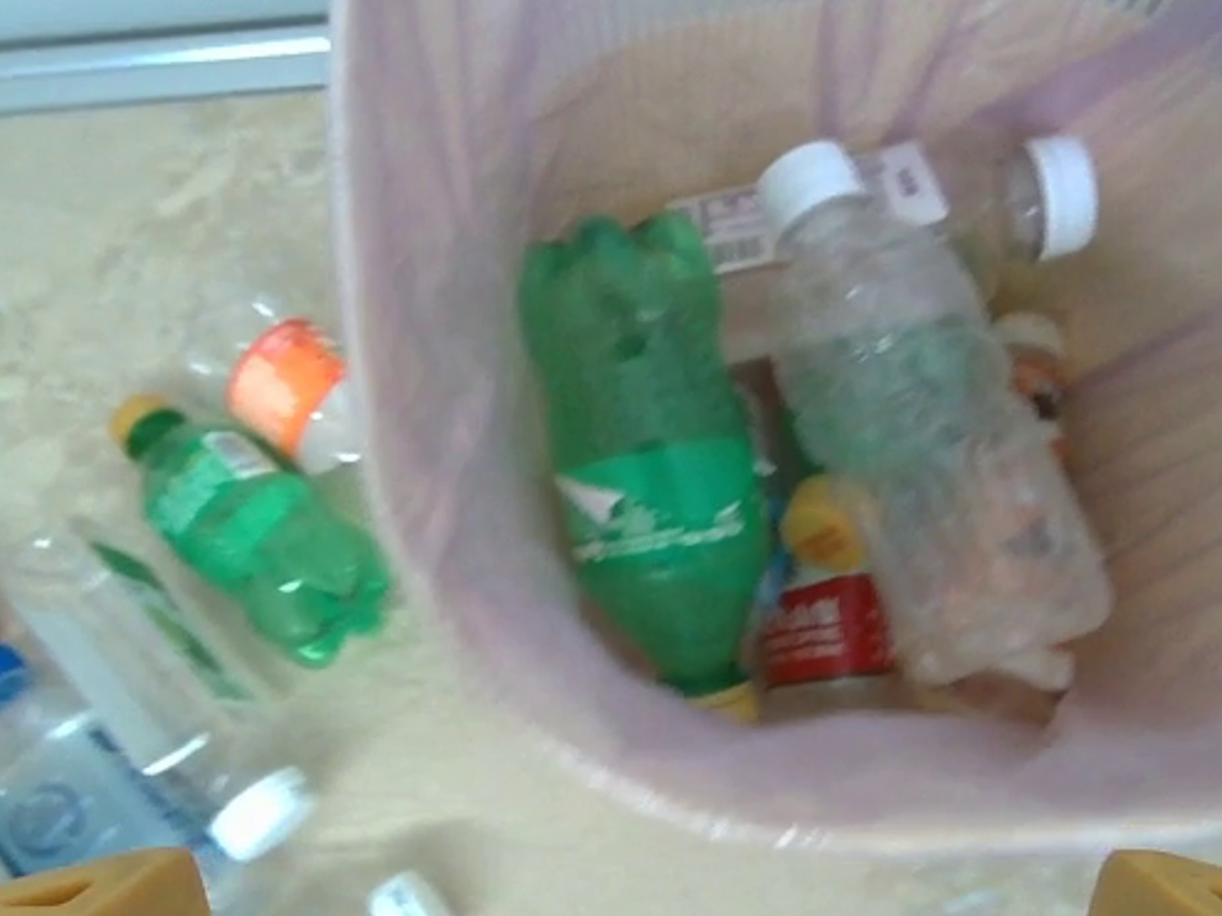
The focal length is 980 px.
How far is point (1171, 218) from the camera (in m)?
0.308
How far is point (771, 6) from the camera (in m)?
0.278
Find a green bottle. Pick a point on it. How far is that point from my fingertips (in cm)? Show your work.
Where the fingertips would meet: pixel (645, 895), depth ≈ 9.4 cm
Green bottle: pixel (645, 453), depth ≈ 28.1 cm
Forward = object depth − fingertip depth = 28.1 − 9.4 = 18.7 cm
Right of the fingertips ≈ 0.1 cm
Down from the fingertips ≈ -6.0 cm
Distance = √(forward² + right² + down²) = √(18.7² + 0.1² + (-6.0)²) = 19.6 cm
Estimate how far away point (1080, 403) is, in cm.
37.3
